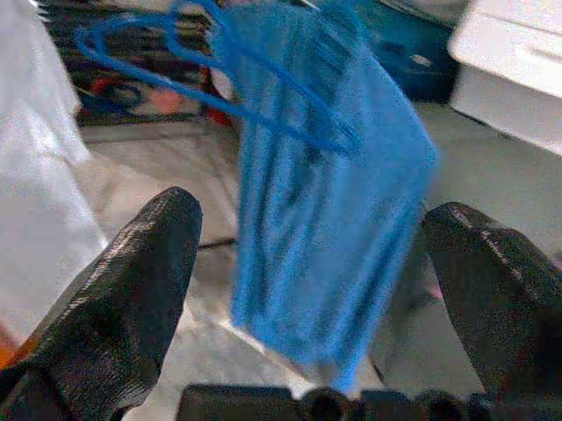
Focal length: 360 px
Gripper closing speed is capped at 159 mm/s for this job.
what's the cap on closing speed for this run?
159 mm/s
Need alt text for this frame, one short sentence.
A blurry blue cloth and a blue hanger seen between two dark gripper fingers.
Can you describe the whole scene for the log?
A wrist-camera view looks past two dark, textured gripper fingers at a blue cloth with a blue hanger near its top. There is pale material on the left, a white object at the upper right, and a cluttered background. Most of the scene is out of focus.
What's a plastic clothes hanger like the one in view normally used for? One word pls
Hanging
Estimate the distance between the camera and the point at x=517, y=62. Use millimeters.
about 574 millimeters
Tell me the distance from the viewpoint to the spot at x=512, y=237. Use millimeters.
about 74 millimeters
